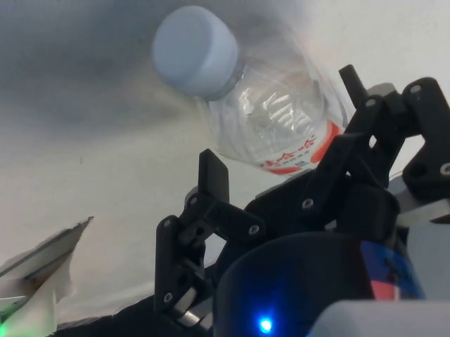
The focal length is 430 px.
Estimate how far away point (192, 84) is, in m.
0.164
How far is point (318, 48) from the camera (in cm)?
25.8
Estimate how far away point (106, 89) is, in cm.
22.3
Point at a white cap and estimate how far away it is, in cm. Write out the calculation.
Pixel: (195, 48)
Endpoints: (159, 25), (230, 78)
Size in pixels = sqrt((230 - 159)**2 + (78 - 25)**2) = 89 px
Actual size ~ 3.4 cm
Depth = focal length * actual size / size in pixels = 430 * 3.4 / 89 = 16.4 cm
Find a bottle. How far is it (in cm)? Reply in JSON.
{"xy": [277, 114], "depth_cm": 19.4}
